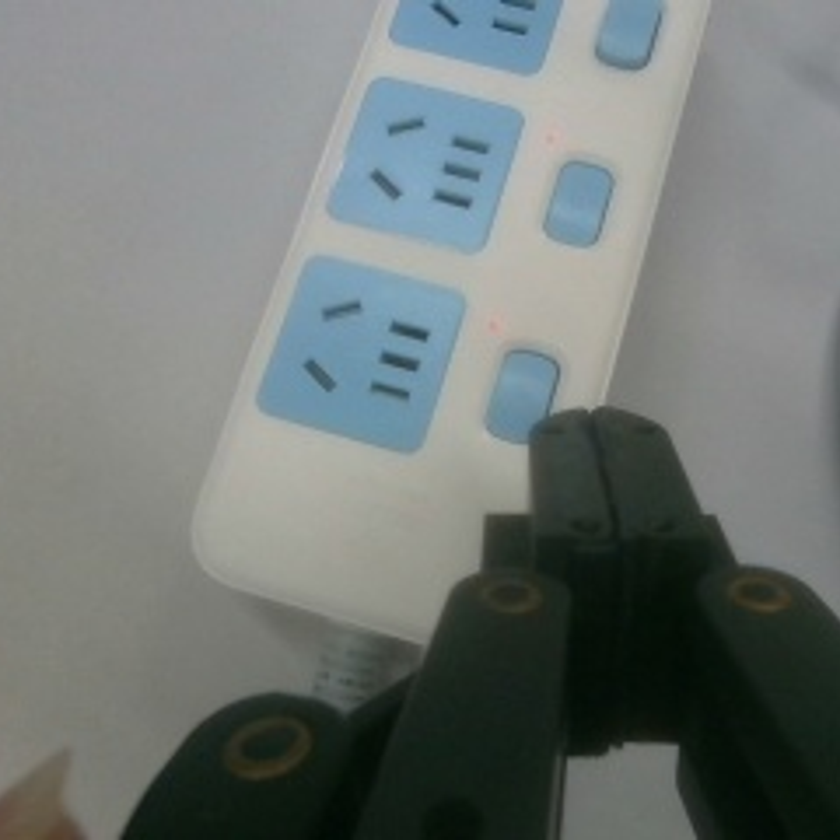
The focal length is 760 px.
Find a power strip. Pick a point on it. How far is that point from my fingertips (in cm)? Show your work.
Where the fingertips would meet: pixel (584, 463), depth ≈ 11.2 cm
Power strip: pixel (439, 334), depth ≈ 15.1 cm
Ahead = object depth - fingertip depth = 15.1 - 11.2 = 3.9 cm
Right of the fingertips ≈ -2.6 cm
Down from the fingertips ≈ -2.3 cm
Straight-line distance = √(ahead² + right² + down²) = √(3.9² + (-2.6)² + (-2.3)²) = 5.2 cm
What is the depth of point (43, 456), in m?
0.17
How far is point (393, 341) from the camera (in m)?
0.15
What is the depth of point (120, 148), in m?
0.19
